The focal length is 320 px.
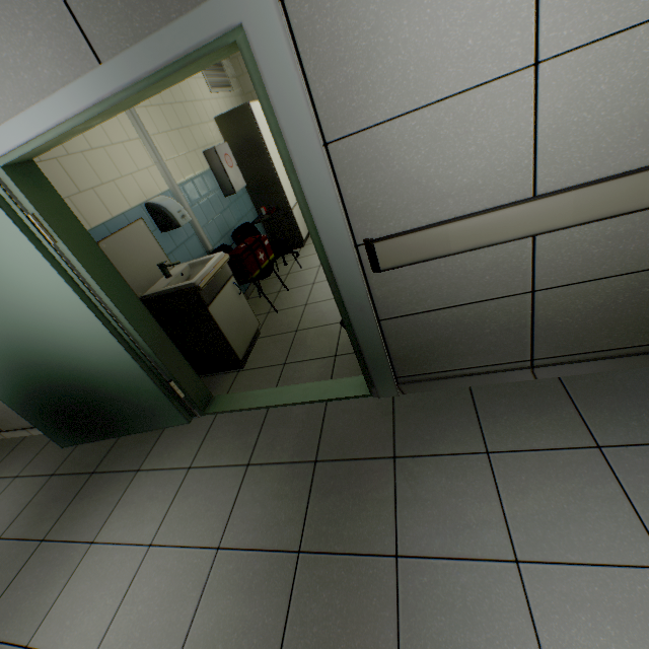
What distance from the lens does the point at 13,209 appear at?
181 cm

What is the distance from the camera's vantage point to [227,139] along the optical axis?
4633mm

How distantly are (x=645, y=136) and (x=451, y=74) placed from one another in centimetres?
78

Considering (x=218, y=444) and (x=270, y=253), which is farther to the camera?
(x=270, y=253)

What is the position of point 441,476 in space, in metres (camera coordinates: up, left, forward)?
(-0.81, -0.63, 1.73)

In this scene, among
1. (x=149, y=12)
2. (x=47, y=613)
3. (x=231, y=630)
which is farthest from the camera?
(x=47, y=613)

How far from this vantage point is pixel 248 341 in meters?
3.29

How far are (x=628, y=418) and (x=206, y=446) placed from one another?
8.64 feet

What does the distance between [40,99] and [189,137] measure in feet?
9.03

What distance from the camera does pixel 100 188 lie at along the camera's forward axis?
8.78ft

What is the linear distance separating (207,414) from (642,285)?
298 cm

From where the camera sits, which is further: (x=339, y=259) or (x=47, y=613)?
(x=47, y=613)

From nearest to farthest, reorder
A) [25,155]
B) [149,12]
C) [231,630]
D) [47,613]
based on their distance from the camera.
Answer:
[149,12] < [231,630] < [25,155] < [47,613]

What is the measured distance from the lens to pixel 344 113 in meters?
1.35

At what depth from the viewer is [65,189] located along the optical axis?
2.40 metres

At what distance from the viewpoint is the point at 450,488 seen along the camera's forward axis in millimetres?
1669

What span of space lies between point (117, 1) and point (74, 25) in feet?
0.74

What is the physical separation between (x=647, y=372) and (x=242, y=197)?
4.88 m

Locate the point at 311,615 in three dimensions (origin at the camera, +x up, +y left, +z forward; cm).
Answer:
(-129, 6, 144)

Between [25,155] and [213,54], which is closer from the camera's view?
[213,54]

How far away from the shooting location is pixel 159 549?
6.38 ft

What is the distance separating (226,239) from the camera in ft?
14.1

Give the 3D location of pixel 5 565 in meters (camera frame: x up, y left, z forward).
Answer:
(-1.66, 2.19, 2.23)
